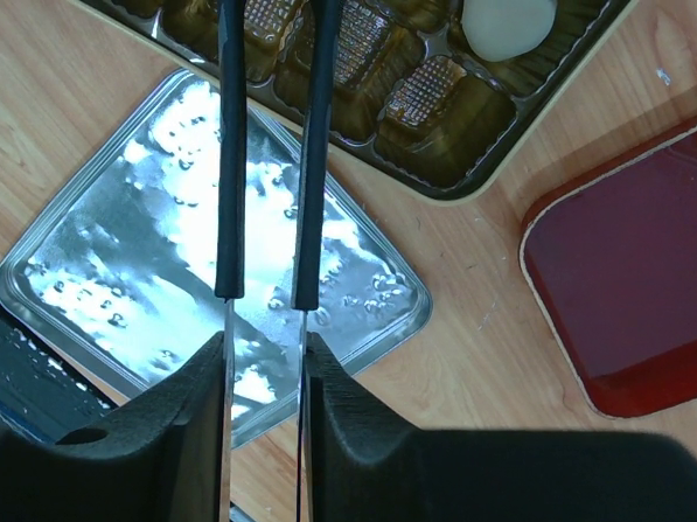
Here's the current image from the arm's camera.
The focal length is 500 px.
gripper has to go right for the red tray near (654, 251)? Return a boolean. true
Compute the distance along the gripper's forward axis from the finger tips to the red tray near (654, 251). Give it in metres. approximately 0.10 metres
